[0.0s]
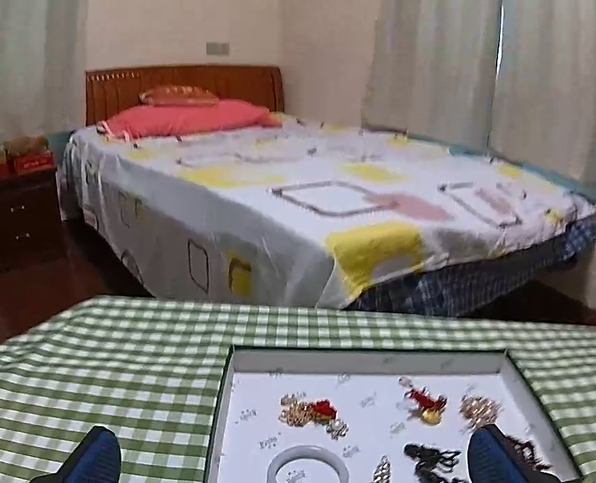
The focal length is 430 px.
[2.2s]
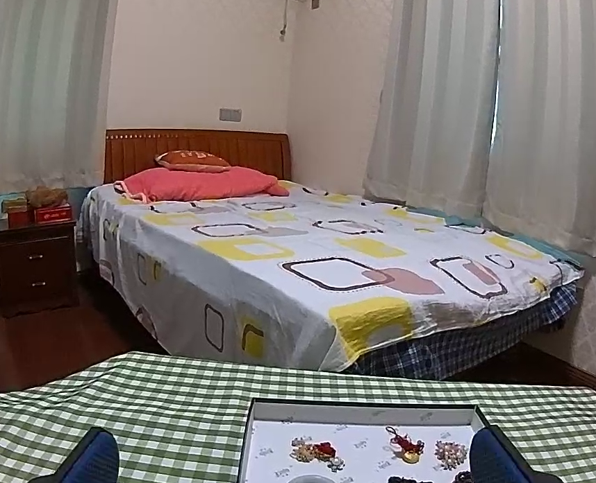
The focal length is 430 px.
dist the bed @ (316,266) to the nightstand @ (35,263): 1.6 m
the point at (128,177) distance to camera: 2.5 m
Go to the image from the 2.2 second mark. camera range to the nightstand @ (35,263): 1.9 m
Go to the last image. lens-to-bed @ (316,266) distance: 1.1 m
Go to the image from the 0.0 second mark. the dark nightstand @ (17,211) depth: 1.8 m
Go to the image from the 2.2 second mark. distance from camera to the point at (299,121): 3.1 m
